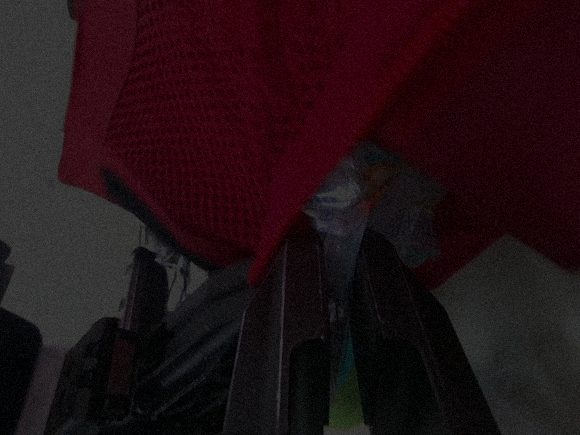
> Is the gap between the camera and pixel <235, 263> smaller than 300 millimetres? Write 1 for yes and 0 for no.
1
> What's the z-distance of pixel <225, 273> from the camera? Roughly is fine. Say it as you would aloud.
One hundred fourteen millimetres
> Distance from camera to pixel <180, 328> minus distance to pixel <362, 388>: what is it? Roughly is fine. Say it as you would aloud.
Forty-two millimetres
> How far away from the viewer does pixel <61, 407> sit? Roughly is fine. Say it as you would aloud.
One hundred twelve millimetres
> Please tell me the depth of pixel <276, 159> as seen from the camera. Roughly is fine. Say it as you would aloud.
Ninety millimetres
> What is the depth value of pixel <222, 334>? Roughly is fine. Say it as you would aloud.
One hundred millimetres
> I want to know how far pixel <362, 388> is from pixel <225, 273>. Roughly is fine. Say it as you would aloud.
Fifty-eight millimetres
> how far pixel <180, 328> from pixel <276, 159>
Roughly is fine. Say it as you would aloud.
Sixty-five millimetres
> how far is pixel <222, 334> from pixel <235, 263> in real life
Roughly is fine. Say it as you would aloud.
Twenty-four millimetres
